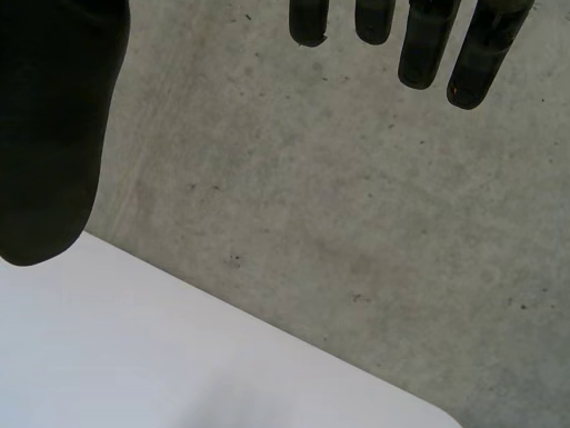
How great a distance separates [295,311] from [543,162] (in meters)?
0.437

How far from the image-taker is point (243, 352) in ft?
2.091

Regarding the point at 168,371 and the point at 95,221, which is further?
the point at 95,221

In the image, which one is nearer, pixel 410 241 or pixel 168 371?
pixel 168 371

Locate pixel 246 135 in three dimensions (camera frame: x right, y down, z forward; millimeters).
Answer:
(-60, -123, 676)

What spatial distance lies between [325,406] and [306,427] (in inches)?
2.23

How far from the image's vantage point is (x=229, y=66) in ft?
2.165

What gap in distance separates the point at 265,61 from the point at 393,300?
420 millimetres

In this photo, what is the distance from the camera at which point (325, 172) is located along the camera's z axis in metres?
0.670

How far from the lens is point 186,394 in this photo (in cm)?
52.6

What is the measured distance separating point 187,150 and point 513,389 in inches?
25.18

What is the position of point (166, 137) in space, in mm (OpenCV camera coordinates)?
(-189, -123, 695)

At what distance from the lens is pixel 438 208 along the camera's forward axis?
65.5 centimetres

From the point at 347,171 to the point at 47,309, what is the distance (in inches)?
17.49

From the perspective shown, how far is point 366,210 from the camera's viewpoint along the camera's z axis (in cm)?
67.2

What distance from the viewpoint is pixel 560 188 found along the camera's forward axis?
0.624 m

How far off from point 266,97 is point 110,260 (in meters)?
0.351

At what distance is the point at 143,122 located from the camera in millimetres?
696

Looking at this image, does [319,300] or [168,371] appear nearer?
[168,371]

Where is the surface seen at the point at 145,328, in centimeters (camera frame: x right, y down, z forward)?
(-18.6, 15.2, 59.1)

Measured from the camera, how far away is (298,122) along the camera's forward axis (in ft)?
2.170
